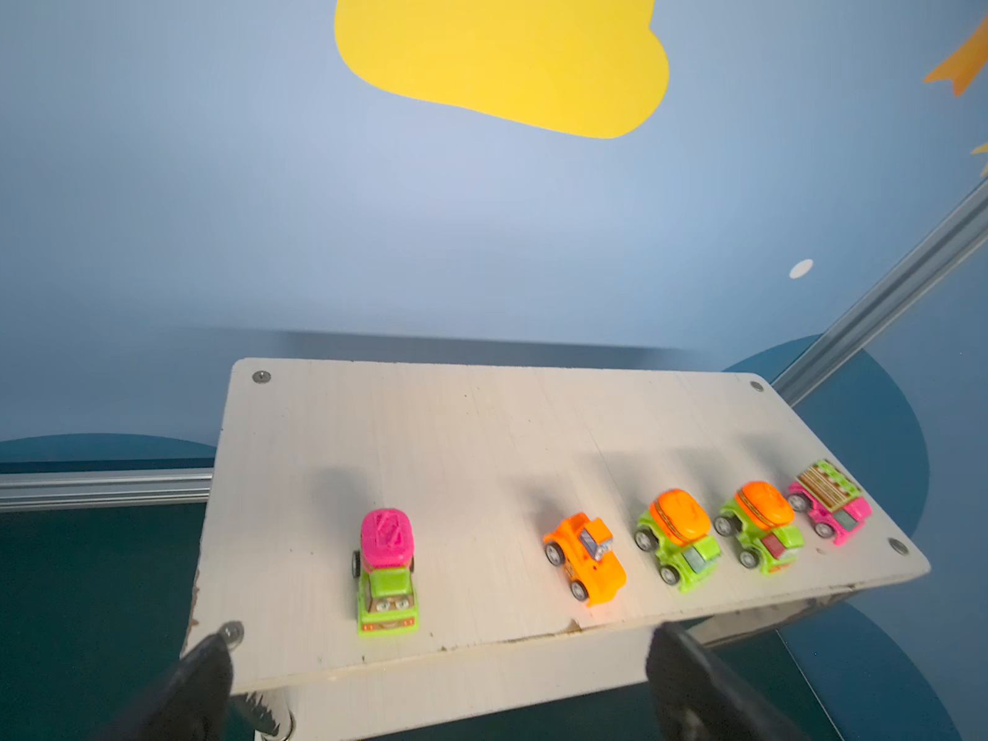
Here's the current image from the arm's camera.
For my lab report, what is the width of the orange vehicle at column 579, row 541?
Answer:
The real-world width of the orange vehicle at column 579, row 541 is close to 3.0 centimeters.
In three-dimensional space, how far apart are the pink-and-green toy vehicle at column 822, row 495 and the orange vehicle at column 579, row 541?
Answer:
Measured in 3D, the distance from the pink-and-green toy vehicle at column 822, row 495 to the orange vehicle at column 579, row 541 is 20.5 centimeters.
